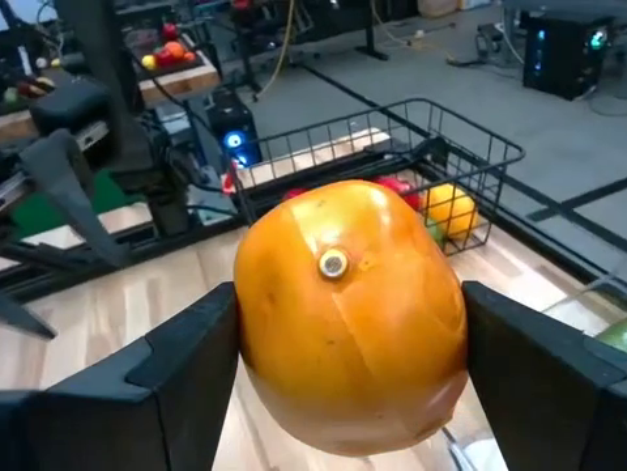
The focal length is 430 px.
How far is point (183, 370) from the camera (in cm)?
6.7
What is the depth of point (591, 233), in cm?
172.1
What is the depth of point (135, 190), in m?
0.536
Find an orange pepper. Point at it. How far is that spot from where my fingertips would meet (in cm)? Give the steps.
Where the fingertips would meet: pixel (360, 303), depth ≈ 10.9 cm
Orange pepper: pixel (348, 329), depth ≈ 8.1 cm
Forward = object depth − fingertip depth = 8.1 − 10.9 = -2.8 cm
Right of the fingertips ≈ -0.5 cm
Down from the fingertips ≈ 0.0 cm
Distance = √(forward² + right² + down²) = √((-2.8)² + (-0.5)² + 0.0²) = 2.8 cm
